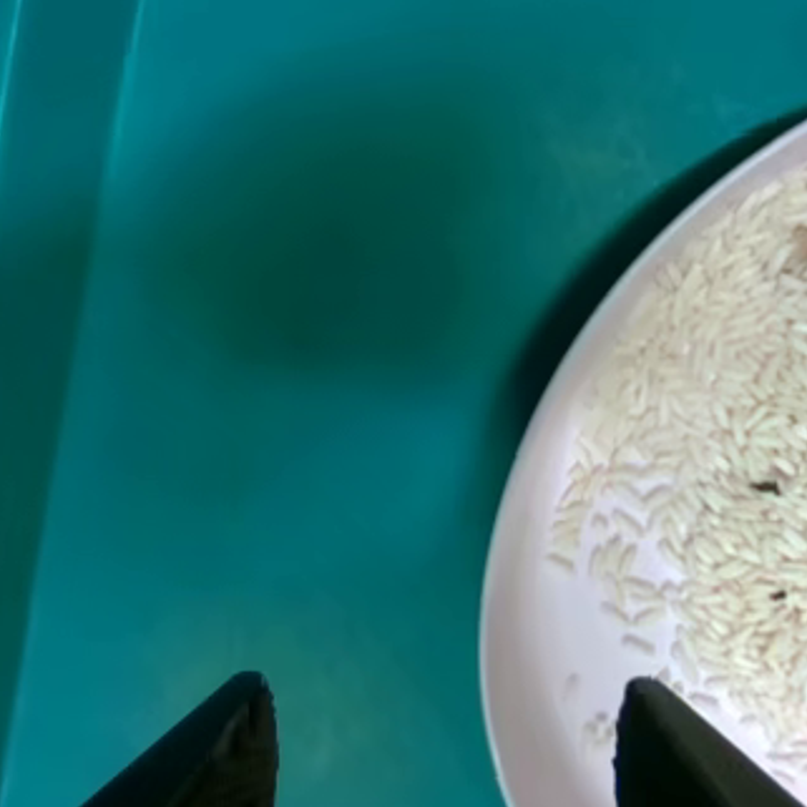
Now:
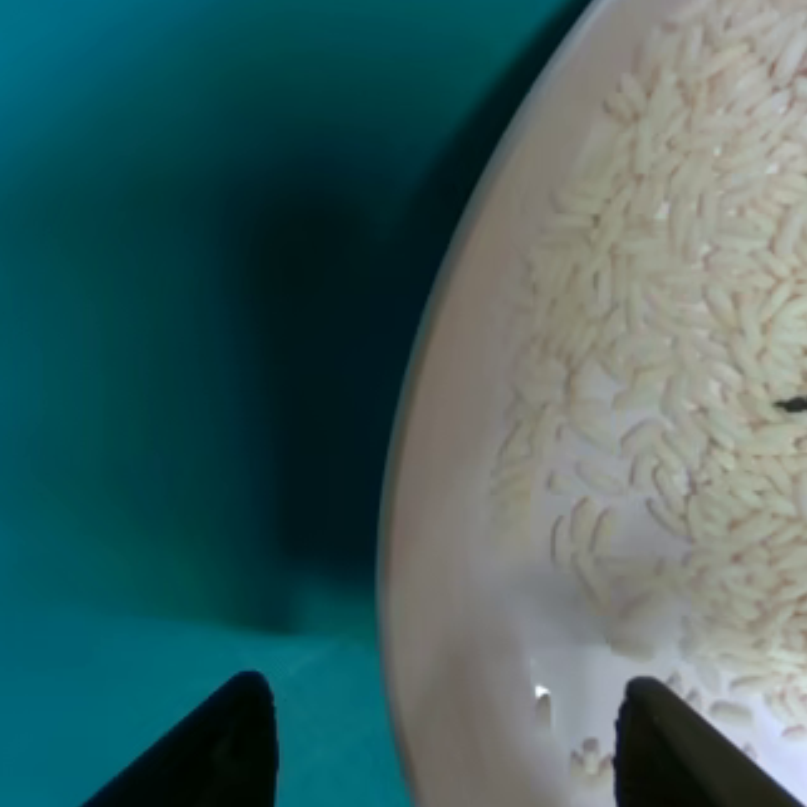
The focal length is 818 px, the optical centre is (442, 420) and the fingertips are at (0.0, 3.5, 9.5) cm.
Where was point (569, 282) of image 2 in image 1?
[620, 390]
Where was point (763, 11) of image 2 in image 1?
[761, 231]
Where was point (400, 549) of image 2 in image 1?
[490, 557]
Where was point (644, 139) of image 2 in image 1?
[678, 303]
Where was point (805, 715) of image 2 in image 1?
[756, 707]
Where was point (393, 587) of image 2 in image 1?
[487, 582]
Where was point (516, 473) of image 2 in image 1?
[572, 513]
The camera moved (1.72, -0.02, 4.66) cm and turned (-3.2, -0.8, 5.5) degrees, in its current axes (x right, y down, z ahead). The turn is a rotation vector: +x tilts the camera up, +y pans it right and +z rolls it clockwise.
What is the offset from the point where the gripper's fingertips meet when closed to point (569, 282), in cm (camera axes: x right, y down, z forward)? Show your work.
Same point in image 1: (620, 390)
Lens distortion: small
Without the rotation = (620, 390) rotated by (3.2, 0.8, -5.5) degrees = (627, 326)
Parallax in x = 627 - 569 = 58 px
Pixels from centre = 627 - 442 = 185 px
Depth = (focal length * move right - pixels from centre * move ahead) / parallax = (818 * 1.72 - 185 * 4.66) / 58 = (1406.96 - 862.1) / 58 = 544.86 / 58 = 9.4 cm
Right of the camera = (x - centre x) * depth / focal length = (569 - 442) * 9.4 / 818 = 1.5 cm
Down from the camera = (y - centre y) * depth / focal length = (282 - 420) * 9.4 / 818 = -1.6 cm
From the fingertips = (right, down, depth) - fingertips = (1.5, -1.6, 9.4) - (0.0, 3.5, 9.5) = (1.5, -5.1, -0.1) cm
If I closed now, would that point be between the fingertips? no
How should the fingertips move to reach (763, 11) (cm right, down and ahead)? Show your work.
Same point in image 1: (761, 231)
Lens distortion: small
Without the rotation = (761, 231) rotated by (3.2, 0.8, -5.5) degrees = (757, 150)
Parallax in y = 150 - 11 = 139 px
Pixels from centre = 150 - 420 = -270 px
Depth = (focal length * move down - pixels from centre * move ahead) / parallax = (818 * (-0.02) - (-270) * 4.66) / 139 = (-16.36 - (-1258.2)) / 139 = 1241.84 / 139 = 8.9 cm
Right of the camera = (x - centre x) * depth / focal length = (763 - 442) * 8.9 / 818 = 3.5 cm
Down from the camera = (y - centre y) * depth / focal length = (11 - 420) * 8.9 / 818 = -4.5 cm
From the fingertips = (right, down, depth) - fingertips = (3.5, -4.5, 8.9) - (0.0, 3.5, 9.5) = (3.5, -8.0, -0.6) cm
If I closed now, would that point be between the fingertips? no
